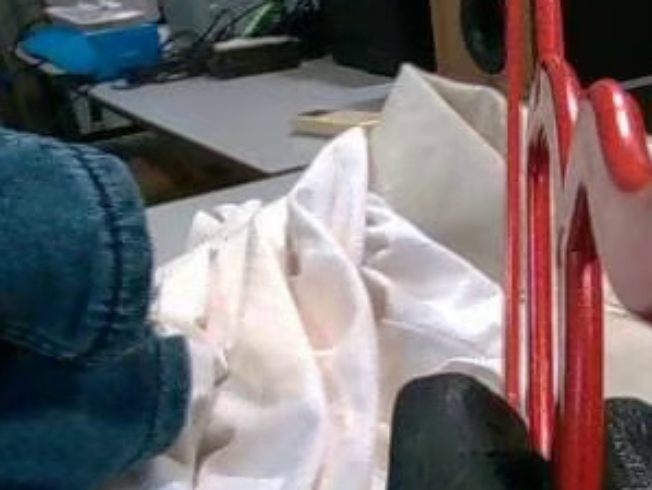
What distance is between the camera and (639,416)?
0.076m

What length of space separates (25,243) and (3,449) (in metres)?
0.060

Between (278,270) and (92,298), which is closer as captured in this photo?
(92,298)

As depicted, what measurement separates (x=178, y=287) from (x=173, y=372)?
0.108 meters

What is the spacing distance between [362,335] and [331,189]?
0.087m

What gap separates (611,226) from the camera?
6.2 cm

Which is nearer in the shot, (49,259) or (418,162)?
(49,259)

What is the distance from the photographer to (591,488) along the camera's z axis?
2.47 inches

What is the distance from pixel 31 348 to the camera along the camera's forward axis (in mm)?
205

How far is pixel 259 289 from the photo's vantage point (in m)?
0.341

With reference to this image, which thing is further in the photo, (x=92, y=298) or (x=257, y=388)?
(x=257, y=388)

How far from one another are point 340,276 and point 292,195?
5.7 centimetres

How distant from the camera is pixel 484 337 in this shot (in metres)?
0.320

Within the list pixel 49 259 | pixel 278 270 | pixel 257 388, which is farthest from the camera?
pixel 278 270

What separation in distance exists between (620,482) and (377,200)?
0.318m

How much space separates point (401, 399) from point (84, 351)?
130 millimetres

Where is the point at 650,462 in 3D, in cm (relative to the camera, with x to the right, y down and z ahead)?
(2.6, 1.8, 6.8)

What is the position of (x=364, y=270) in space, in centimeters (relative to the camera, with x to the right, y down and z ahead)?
(1.4, 1.0, 34.3)

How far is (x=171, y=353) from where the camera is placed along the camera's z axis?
24.0 centimetres

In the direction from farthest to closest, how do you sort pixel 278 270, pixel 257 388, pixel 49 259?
pixel 278 270 > pixel 257 388 > pixel 49 259

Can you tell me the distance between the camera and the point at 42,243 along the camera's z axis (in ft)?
0.632

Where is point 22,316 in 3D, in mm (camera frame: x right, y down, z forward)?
(-61, 15, 194)

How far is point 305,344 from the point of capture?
0.311 meters
